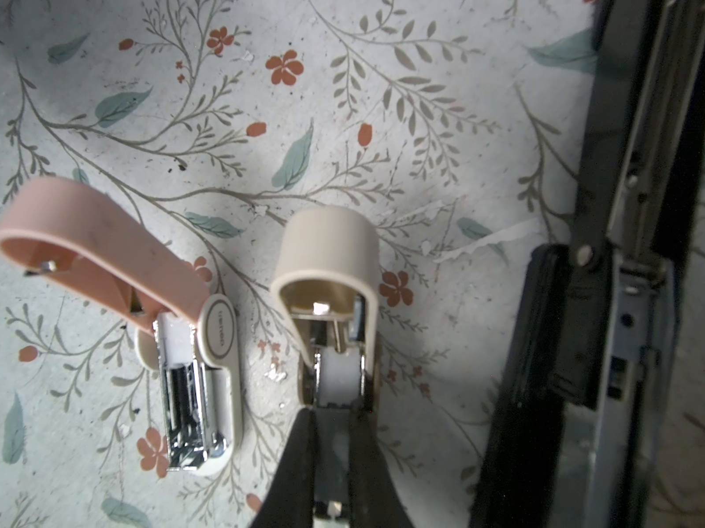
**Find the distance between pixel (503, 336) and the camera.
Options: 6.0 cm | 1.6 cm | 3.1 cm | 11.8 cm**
11.8 cm

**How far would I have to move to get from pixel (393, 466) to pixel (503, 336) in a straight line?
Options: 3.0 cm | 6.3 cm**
6.3 cm

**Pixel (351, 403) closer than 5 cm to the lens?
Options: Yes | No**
No

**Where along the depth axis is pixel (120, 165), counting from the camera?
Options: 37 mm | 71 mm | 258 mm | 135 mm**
135 mm

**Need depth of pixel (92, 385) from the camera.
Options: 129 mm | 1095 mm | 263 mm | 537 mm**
129 mm

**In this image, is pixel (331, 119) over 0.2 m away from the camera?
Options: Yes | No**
No

